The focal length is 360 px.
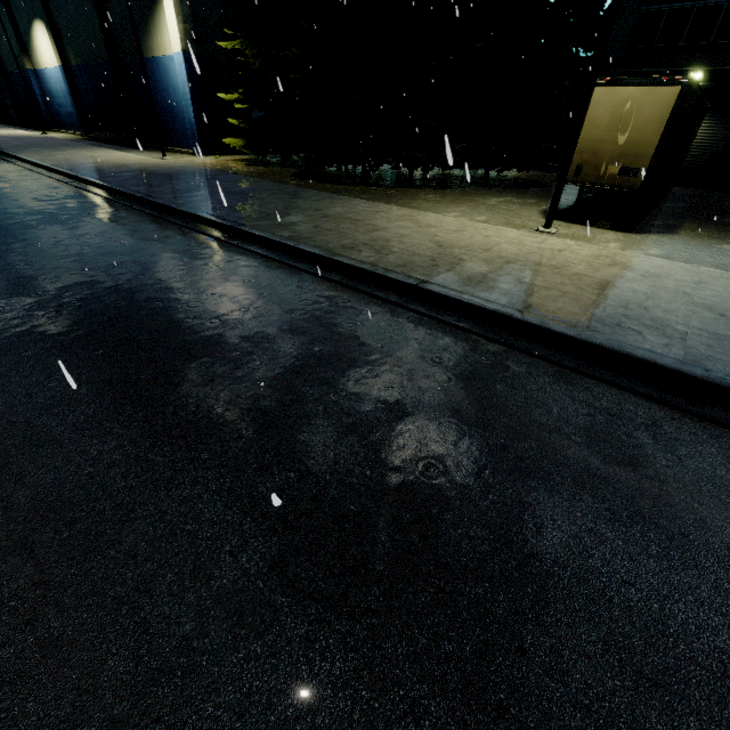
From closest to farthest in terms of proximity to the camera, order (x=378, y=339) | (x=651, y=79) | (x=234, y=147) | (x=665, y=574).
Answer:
(x=665, y=574) → (x=378, y=339) → (x=651, y=79) → (x=234, y=147)

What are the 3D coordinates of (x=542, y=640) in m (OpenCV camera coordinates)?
(1.08, 1.68, 2.23)

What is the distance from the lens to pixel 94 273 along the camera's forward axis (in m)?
6.84

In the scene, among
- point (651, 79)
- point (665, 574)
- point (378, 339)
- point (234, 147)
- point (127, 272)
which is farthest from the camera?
point (234, 147)

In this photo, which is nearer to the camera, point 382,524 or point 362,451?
point 382,524

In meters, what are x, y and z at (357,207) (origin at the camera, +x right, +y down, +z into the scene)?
(-0.23, -4.98, 11.50)

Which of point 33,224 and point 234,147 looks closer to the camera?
point 33,224

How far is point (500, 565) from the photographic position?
2.60 metres

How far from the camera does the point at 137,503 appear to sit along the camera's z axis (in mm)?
2895

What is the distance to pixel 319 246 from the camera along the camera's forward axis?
7848 mm

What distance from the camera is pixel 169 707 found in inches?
75.4

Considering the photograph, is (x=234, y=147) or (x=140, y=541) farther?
(x=234, y=147)

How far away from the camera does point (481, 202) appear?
1388 centimetres

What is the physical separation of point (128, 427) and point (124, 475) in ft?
2.08

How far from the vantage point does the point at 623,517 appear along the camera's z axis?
296cm

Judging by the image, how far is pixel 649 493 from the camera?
10.4ft

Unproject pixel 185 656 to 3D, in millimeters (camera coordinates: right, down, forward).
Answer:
(-1031, 1673, 2096)

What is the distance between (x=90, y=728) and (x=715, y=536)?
4267mm

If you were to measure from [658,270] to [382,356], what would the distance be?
6.49m

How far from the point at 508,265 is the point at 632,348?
324 centimetres

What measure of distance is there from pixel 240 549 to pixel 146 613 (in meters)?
0.62

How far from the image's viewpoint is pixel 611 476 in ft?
10.8

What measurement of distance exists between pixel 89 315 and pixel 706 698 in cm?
739
